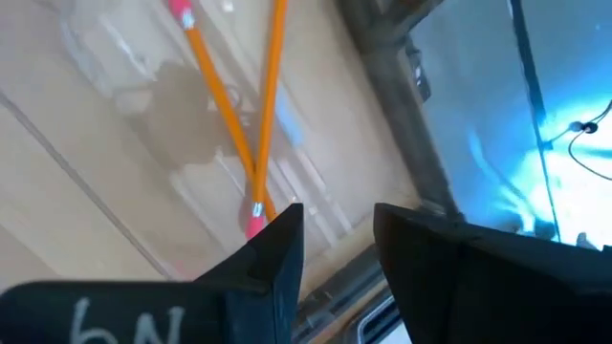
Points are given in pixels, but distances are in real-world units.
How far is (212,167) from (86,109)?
0.07m

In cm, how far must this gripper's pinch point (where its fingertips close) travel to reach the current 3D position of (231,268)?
5.2

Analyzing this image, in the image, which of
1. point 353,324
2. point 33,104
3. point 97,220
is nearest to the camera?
point 33,104

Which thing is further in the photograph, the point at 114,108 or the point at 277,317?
the point at 114,108

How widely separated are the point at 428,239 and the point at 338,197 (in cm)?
16.7

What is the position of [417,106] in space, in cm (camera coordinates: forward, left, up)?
(22.4, -8.2, 4.7)

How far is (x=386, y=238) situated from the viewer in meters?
0.09

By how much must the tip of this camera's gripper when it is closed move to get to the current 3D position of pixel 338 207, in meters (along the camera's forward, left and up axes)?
(0.130, -0.016, -0.010)

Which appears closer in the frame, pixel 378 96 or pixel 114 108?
pixel 114 108

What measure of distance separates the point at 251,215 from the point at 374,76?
0.13 meters

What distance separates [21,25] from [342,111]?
7.22 inches

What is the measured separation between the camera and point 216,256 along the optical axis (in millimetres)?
213

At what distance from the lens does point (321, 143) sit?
0.22m

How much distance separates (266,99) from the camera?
0.20m

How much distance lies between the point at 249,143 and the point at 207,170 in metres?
0.03

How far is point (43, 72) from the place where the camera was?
0.516 ft

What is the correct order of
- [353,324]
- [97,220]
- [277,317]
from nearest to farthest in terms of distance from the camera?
[277,317] → [97,220] → [353,324]

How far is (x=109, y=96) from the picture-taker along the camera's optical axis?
0.17m

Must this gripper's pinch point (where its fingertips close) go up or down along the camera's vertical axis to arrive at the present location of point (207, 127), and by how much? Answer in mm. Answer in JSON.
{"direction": "up", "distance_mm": 46}

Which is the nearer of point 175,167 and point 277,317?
point 277,317

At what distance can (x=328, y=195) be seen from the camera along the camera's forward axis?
0.767 ft

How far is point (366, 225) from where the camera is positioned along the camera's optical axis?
0.25 metres

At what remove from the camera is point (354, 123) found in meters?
0.23

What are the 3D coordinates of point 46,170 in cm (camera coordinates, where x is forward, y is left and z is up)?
(16.6, 13.9, 0.0)

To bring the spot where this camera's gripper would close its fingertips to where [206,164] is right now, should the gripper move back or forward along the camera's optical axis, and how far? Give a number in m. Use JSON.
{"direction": "forward", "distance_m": 0.088}

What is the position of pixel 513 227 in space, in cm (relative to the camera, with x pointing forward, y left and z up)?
(30.4, -20.7, -5.6)

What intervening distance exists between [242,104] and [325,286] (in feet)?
0.51
